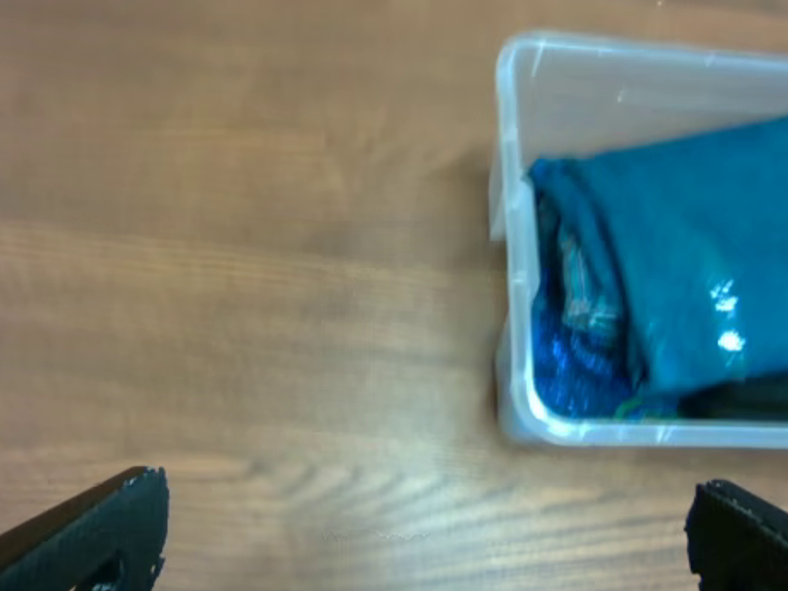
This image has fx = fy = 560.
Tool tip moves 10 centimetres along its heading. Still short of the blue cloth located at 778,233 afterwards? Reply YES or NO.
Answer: YES
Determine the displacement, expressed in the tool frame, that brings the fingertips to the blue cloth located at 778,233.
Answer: 8.4 inches right / 1.5 inches down / 10.0 inches forward
